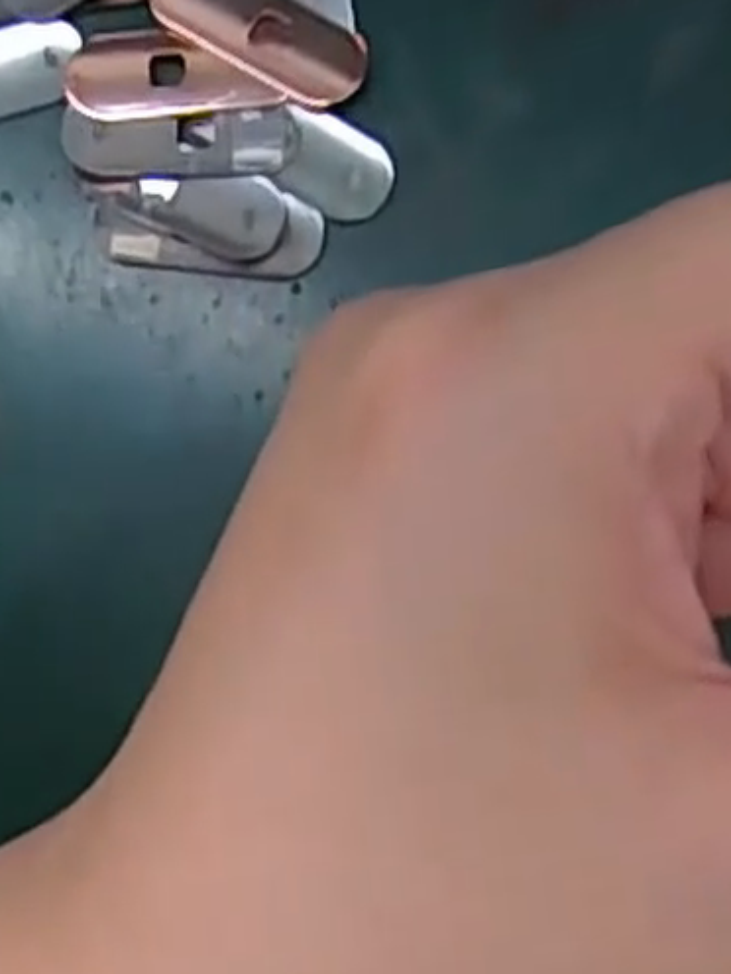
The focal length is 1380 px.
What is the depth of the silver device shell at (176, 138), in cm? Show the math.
Opposite edges: (61, 142), (292, 142)
Physical span ~ 5.0 cm
Apparent span = 292 - 61 = 231 px
Depth = focal length * physical span / apparent span = 1380 * 5.0 / 231 = 29.9 cm
